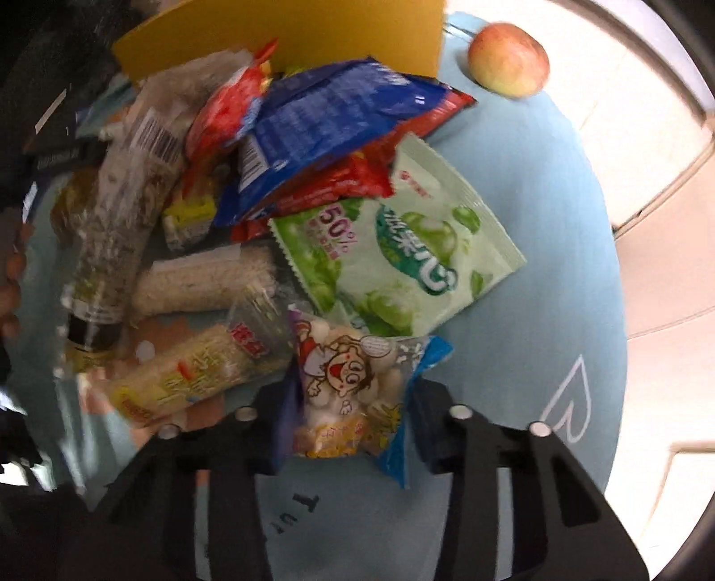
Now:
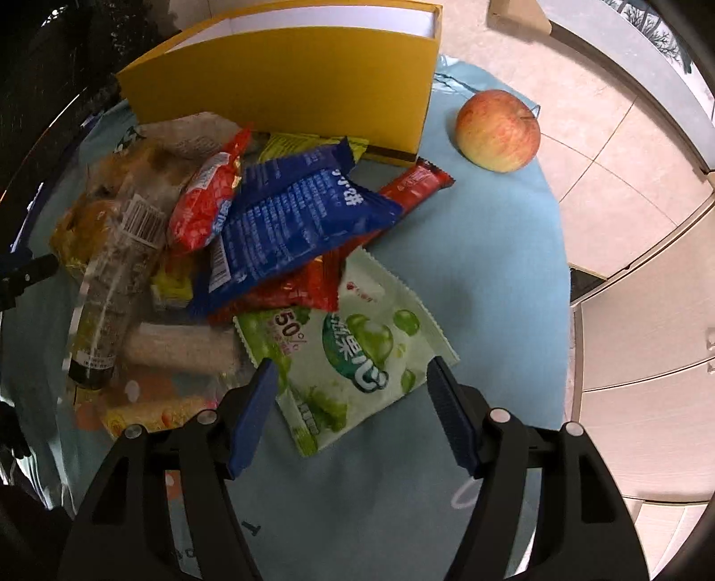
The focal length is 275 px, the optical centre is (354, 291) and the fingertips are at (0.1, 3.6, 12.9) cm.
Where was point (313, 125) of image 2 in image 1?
[329, 56]
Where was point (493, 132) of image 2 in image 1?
[506, 55]
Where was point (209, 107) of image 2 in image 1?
[217, 49]
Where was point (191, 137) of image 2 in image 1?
[202, 74]
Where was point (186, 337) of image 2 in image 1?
[210, 261]
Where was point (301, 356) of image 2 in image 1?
[352, 259]
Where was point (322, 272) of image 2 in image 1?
[367, 166]
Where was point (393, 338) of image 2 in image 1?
[455, 233]
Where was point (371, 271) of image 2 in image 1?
[424, 161]
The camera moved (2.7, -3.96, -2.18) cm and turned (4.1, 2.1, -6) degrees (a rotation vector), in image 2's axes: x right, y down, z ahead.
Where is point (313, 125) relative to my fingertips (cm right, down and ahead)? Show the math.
In image 1: (329, 56)
Lens distortion: too large to triangulate
Estimated depth ≈ 19.0 cm
Right of the camera ≈ -3.3 cm
Down from the camera ≈ -13.4 cm
Offset = (right, down, depth) - fingertips = (-3.3, -13.4, 19.0) - (0.1, 3.6, 12.9) = (-3.4, -17.0, 6.1) cm
Would closing now pinch that exact spot? no
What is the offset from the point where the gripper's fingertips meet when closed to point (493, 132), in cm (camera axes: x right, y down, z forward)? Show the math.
In image 1: (506, 55)
Lens distortion: too large to triangulate
Estimated depth ≈ 17.0 cm
Right of the camera ≈ 11.0 cm
Down from the camera ≈ -12.6 cm
Offset = (right, down, depth) - fingertips = (11.0, -12.6, 17.0) - (0.1, 3.6, 12.9) = (10.9, -16.2, 4.1) cm
Would closing now pinch that exact spot? no
